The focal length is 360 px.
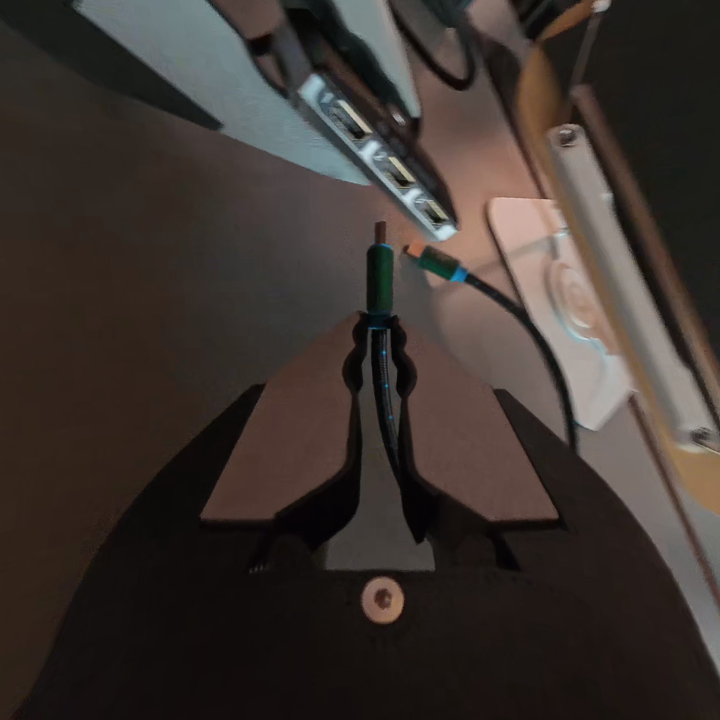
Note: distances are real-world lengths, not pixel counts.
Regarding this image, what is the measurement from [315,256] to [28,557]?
160 millimetres

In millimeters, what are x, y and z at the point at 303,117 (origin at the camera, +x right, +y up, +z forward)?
(-18, 81, 118)

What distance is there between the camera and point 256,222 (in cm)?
18.5

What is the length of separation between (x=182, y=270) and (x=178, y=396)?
5.4 cm

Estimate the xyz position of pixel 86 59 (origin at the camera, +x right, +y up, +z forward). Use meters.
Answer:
(-0.075, 0.083, 0.103)

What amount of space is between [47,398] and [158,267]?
0.062 meters

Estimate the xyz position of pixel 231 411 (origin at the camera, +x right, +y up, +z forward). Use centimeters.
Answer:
(-3.0, -1.2, 8.9)

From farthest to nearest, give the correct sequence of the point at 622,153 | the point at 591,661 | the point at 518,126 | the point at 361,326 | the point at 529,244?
the point at 518,126 > the point at 529,244 > the point at 622,153 > the point at 361,326 > the point at 591,661

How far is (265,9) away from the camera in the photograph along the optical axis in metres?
0.230

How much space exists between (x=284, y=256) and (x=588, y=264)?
0.620ft

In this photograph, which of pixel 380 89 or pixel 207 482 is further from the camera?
pixel 380 89

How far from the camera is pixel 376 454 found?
0.610ft

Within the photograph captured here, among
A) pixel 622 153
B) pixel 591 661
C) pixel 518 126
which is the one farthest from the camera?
pixel 518 126

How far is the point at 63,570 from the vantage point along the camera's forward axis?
116 mm

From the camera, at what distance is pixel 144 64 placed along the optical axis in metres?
0.107

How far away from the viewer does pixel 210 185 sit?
17.7 centimetres

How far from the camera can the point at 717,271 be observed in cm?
18.7

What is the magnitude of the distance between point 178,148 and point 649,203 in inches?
9.95

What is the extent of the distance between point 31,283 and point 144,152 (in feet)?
0.248

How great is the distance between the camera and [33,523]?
115mm

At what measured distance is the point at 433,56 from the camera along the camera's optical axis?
1.083 ft

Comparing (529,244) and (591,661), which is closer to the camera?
(591,661)

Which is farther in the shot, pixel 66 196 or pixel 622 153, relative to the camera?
pixel 622 153
